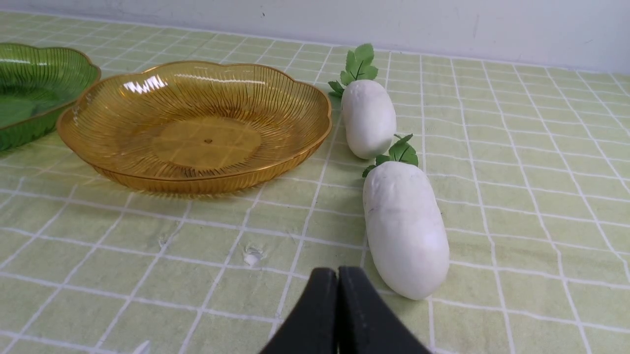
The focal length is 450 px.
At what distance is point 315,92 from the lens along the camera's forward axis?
0.50 metres

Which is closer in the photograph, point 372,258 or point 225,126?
point 372,258

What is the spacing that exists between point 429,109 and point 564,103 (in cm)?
19.7

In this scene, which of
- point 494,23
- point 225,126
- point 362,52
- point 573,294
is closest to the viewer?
point 573,294

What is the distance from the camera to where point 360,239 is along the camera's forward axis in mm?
357

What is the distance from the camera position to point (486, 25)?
2.372 ft

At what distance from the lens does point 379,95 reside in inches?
18.23

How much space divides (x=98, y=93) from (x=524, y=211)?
0.43m

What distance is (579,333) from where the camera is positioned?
294 mm

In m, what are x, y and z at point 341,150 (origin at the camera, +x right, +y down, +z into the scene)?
(0.018, -0.036, 0.471)

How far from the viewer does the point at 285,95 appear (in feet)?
1.69

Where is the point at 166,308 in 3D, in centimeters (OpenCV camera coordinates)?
(-10.3, 8.0, 29.1)

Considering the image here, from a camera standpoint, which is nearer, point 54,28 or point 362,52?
point 362,52

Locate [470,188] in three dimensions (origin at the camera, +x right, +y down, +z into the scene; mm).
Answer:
(140, 3, 429)

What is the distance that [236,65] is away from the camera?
1.749 feet

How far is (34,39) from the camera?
0.72 meters

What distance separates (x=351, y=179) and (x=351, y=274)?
0.32 m

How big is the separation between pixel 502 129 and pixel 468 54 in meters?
0.27

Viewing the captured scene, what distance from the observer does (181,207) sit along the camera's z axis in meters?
0.38

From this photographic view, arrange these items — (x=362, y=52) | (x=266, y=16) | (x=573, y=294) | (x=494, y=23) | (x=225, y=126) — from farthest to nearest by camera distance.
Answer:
(x=266, y=16), (x=494, y=23), (x=362, y=52), (x=225, y=126), (x=573, y=294)

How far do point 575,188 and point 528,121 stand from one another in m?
0.15

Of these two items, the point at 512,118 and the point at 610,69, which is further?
the point at 610,69

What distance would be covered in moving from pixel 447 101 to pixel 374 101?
0.620 ft
